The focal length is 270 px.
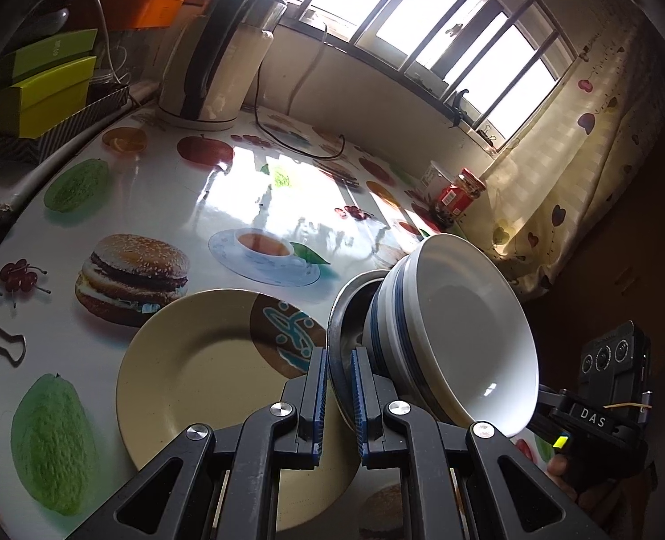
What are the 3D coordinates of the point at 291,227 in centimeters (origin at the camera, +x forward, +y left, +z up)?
(29.5, 4.5, 4.7)

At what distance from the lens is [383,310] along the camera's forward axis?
10.8 centimetres

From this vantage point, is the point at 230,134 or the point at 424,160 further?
the point at 424,160

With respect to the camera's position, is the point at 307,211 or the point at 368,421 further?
the point at 307,211

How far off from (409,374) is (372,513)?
143mm

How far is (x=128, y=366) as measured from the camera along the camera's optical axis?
10.6 cm

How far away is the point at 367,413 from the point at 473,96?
87.3cm

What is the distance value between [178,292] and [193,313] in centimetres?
4.7

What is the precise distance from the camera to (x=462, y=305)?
15.0 centimetres

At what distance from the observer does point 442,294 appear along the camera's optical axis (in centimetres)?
15.0

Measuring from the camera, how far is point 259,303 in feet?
0.570

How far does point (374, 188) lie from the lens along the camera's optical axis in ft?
1.626

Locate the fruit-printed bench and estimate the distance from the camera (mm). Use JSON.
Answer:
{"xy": [159, 200], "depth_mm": 221}

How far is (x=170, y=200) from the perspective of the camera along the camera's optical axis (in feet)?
0.752

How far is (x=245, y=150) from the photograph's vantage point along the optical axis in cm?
35.4

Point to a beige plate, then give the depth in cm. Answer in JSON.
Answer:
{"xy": [195, 379], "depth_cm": 13.3}

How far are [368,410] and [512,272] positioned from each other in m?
0.828

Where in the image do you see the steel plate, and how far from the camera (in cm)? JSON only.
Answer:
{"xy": [338, 325], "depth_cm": 12.6}

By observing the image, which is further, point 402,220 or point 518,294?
point 518,294

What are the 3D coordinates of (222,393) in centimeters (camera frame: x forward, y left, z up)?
(13.6, 6.3, -7.0)
